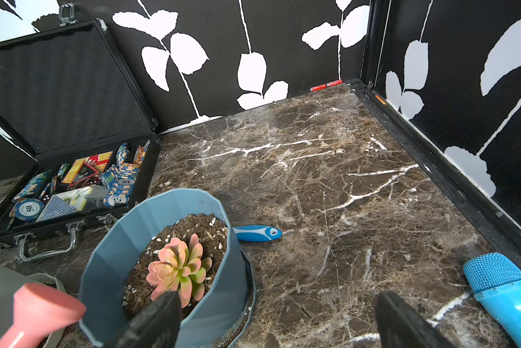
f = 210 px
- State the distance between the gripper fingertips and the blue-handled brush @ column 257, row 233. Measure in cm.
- 22.4 cm.
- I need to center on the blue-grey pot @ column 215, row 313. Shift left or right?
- Left.
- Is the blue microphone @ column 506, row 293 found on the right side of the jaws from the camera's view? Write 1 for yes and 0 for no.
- 1
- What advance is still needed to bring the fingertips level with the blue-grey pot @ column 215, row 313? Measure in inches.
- 2.1 in.
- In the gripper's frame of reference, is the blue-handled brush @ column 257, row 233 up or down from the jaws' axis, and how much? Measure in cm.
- Down 12.2 cm.
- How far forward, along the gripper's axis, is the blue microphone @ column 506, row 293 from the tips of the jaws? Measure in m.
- 0.072 m.
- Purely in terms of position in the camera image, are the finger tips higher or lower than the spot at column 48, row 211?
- Lower.
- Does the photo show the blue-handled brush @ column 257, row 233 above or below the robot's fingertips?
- Above.
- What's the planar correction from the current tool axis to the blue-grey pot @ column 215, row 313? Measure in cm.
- Left 5.2 cm; down 9.2 cm.
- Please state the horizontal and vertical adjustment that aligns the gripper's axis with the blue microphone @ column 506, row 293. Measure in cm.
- Right 21.4 cm; down 9.0 cm.
